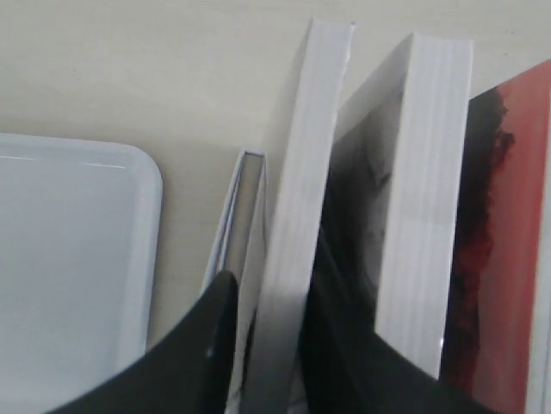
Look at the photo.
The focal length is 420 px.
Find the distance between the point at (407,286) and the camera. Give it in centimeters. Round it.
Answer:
around 10 centimeters
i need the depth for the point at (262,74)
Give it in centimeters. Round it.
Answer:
around 33 centimeters
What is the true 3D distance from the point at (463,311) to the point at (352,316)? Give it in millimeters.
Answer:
around 59 millimeters
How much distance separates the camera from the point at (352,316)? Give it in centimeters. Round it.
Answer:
around 9 centimeters
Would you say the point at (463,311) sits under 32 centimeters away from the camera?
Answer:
yep
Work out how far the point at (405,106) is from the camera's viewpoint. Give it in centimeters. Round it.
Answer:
around 11 centimeters
